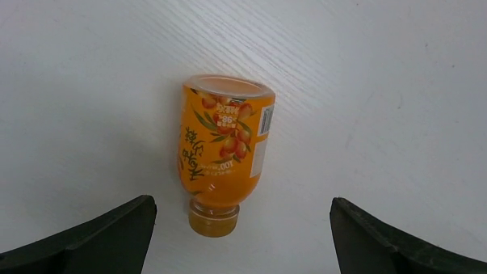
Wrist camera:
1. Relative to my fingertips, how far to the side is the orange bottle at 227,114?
Probably 10 mm to the left.
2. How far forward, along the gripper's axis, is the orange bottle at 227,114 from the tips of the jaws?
Looks like 67 mm.
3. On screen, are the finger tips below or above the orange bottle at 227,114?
The finger tips appear below the orange bottle at 227,114 in the shot.
